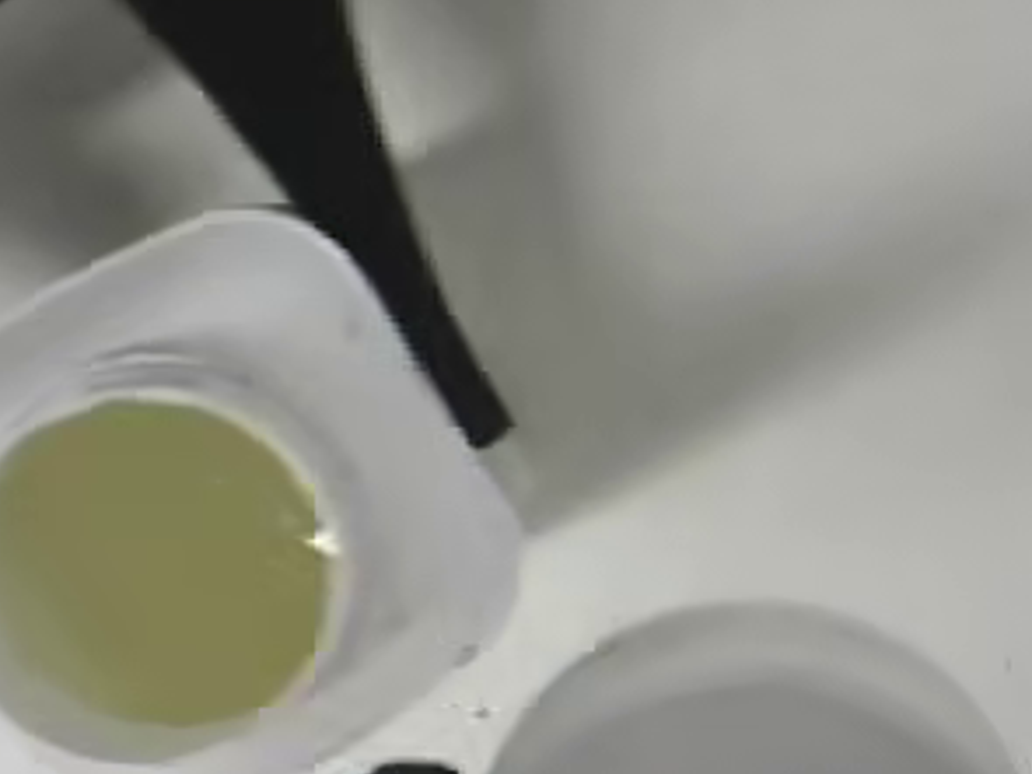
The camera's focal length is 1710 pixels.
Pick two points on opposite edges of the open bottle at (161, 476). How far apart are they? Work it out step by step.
Physical size ~ 5.8 cm
Endpoints: (44, 296), (339, 752)
Size in the image = sqrt((339 - 44)**2 + (752 - 296)**2) = 543 px
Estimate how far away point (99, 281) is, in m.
0.183
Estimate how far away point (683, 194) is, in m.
0.275
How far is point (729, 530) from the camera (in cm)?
28.3
